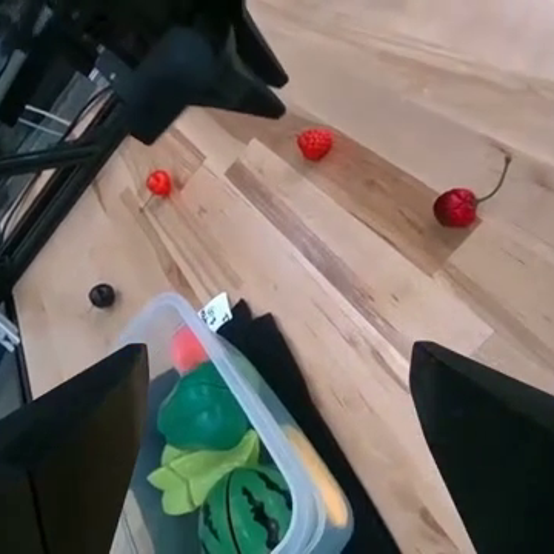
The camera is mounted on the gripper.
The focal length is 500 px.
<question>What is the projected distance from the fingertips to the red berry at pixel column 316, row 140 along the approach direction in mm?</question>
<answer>About 290 millimetres along the axis.</answer>
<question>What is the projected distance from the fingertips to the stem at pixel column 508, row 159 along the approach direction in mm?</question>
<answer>About 195 millimetres along the axis.</answer>
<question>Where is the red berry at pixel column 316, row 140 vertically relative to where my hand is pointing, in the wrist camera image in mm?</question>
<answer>Target offset 21 millimetres up.</answer>
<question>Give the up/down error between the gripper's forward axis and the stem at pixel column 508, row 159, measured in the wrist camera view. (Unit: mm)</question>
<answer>Target offset 19 millimetres up.</answer>
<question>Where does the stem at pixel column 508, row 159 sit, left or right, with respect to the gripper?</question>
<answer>It's right for the stem at pixel column 508, row 159.</answer>
